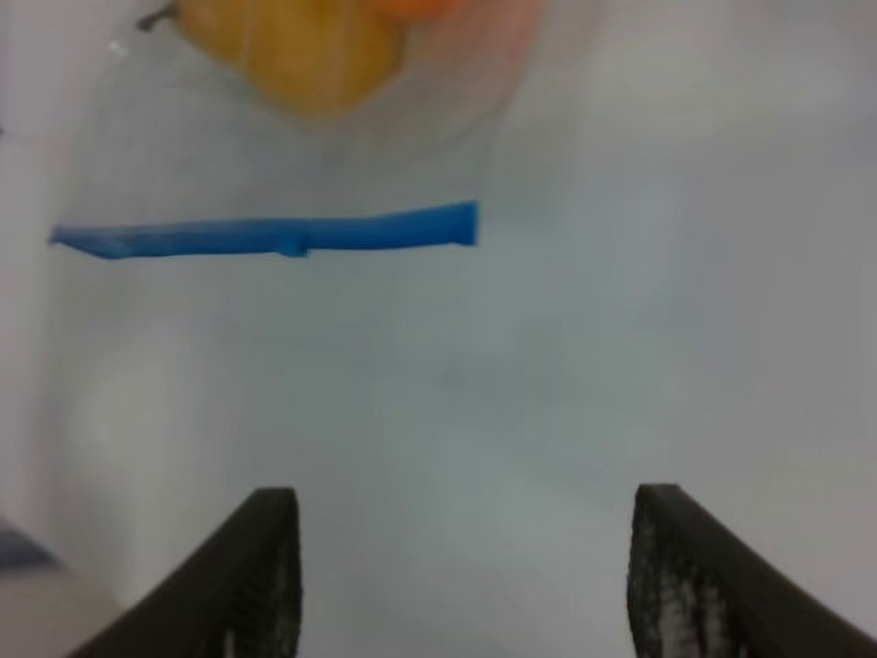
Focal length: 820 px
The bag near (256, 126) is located 0.35 meters from the end effector's fingertips.
